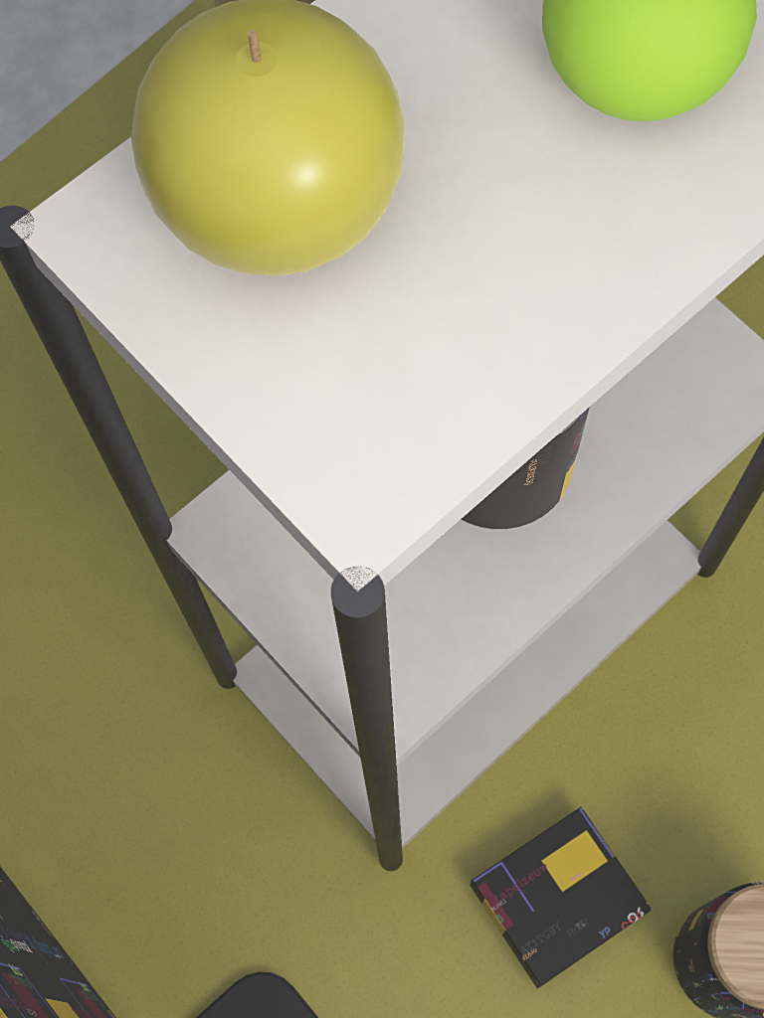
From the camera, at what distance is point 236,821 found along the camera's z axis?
95.9 cm

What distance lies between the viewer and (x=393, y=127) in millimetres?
410

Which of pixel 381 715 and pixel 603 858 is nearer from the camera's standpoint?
pixel 381 715

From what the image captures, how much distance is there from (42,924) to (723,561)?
51.0cm

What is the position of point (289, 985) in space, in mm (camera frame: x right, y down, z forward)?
(-57, 297, 913)

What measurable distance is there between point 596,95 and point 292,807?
62.3cm

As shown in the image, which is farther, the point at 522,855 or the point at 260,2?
the point at 522,855

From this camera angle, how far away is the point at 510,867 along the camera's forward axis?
36.03 inches

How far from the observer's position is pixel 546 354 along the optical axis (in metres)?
0.440

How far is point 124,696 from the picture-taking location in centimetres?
99.1

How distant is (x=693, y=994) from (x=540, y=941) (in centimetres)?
9.6

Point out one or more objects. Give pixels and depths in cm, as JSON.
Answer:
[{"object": "box", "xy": [559, 897], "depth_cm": 90.8}]

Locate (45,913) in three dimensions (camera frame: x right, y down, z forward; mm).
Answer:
(-216, 260, 941)

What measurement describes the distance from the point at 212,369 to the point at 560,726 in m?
0.592

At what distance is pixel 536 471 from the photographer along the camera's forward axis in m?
0.648

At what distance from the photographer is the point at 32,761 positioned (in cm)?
97.6

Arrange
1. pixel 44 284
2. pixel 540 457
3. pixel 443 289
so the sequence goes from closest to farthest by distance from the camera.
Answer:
1. pixel 443 289
2. pixel 44 284
3. pixel 540 457

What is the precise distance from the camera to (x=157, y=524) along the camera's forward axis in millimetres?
696
